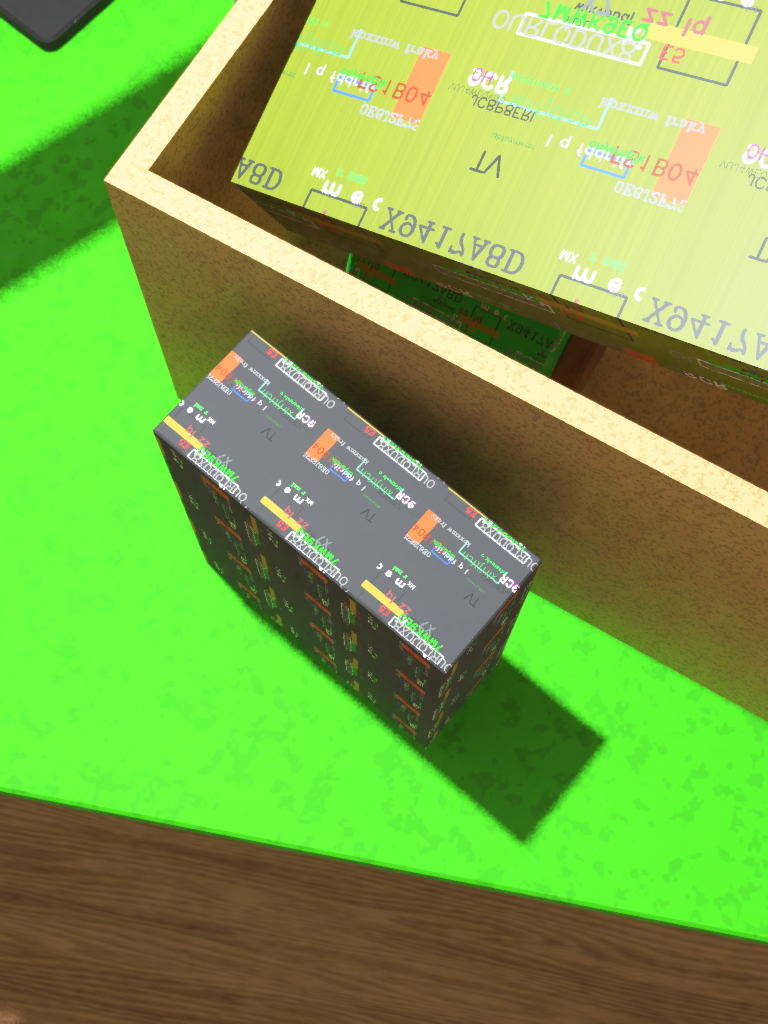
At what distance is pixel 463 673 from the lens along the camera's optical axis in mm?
571

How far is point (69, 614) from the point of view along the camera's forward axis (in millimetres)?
706

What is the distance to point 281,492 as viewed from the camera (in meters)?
0.529

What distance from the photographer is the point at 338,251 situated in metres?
0.774

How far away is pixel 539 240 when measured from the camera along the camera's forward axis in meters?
0.506

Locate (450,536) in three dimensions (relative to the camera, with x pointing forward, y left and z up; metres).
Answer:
(0.524, -0.026, -0.010)

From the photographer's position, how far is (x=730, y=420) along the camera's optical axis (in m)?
0.742

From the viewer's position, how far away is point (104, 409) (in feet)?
2.440

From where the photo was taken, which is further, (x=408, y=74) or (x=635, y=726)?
(x=635, y=726)

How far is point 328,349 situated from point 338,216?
57 mm

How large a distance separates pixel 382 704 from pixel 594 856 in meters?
0.131

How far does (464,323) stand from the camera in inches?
27.23

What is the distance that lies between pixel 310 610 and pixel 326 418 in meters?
0.106

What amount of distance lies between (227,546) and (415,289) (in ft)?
0.568

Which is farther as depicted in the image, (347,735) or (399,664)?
(347,735)

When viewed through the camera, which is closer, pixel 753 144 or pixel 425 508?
pixel 753 144

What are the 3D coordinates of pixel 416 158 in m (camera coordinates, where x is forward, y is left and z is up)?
(0.534, -0.013, 0.142)
